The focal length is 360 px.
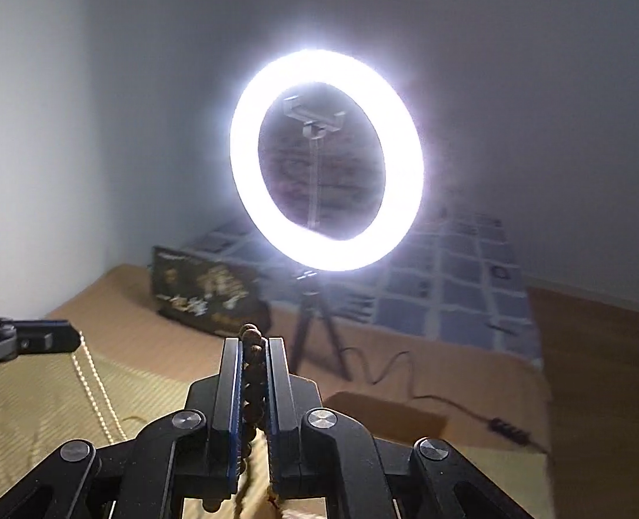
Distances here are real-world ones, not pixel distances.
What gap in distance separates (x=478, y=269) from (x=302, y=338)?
72.1 cm

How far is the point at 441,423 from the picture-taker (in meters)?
0.41

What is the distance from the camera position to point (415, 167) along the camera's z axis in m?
0.33

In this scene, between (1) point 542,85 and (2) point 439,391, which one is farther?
(1) point 542,85

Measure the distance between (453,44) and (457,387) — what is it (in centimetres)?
138.1

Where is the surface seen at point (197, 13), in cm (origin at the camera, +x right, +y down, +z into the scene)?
(-32.8, -73.6, 85.1)

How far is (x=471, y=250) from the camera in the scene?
44.48 inches

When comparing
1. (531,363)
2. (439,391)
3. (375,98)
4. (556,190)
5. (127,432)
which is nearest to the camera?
(375,98)

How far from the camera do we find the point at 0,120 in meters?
0.43

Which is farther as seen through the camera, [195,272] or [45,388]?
[195,272]

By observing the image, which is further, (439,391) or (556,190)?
(556,190)

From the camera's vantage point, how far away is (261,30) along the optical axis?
118.4cm

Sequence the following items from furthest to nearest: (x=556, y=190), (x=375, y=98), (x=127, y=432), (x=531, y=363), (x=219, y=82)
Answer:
1. (x=556, y=190)
2. (x=219, y=82)
3. (x=531, y=363)
4. (x=127, y=432)
5. (x=375, y=98)

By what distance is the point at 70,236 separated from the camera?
2.154ft

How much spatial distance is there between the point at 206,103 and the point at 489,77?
3.860 ft

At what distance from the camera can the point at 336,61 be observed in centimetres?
32.6

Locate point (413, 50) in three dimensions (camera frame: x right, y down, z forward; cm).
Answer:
(44.0, -87.7, 133.6)

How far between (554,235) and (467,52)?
2.982 ft

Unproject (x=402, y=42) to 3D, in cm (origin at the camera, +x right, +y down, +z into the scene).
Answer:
(39.5, -91.8, 133.0)

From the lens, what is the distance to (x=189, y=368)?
548 millimetres

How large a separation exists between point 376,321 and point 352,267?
340 mm

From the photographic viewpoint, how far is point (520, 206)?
1.48 meters

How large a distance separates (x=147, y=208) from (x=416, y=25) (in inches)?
51.73
